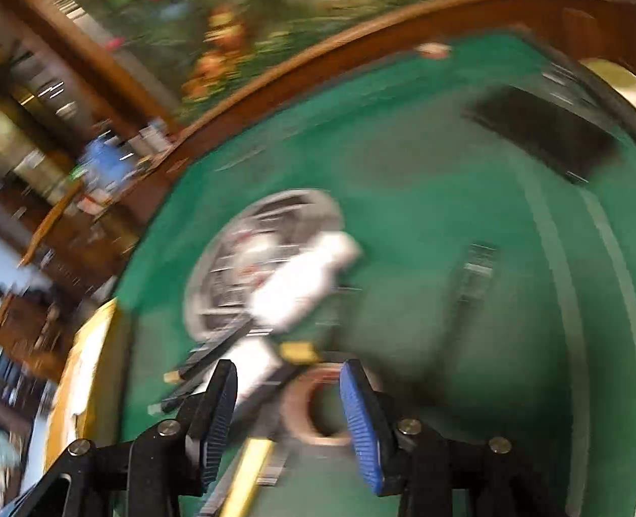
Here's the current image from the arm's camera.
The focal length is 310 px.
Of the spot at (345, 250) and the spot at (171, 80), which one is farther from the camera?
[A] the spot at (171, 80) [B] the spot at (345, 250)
A
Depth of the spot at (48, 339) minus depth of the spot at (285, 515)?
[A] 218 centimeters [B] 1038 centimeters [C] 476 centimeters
A
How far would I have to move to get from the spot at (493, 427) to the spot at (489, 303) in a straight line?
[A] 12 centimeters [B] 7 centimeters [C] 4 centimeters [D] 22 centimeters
B
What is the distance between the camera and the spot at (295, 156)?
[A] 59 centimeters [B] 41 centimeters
B
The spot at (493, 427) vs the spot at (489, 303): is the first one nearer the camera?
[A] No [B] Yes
B
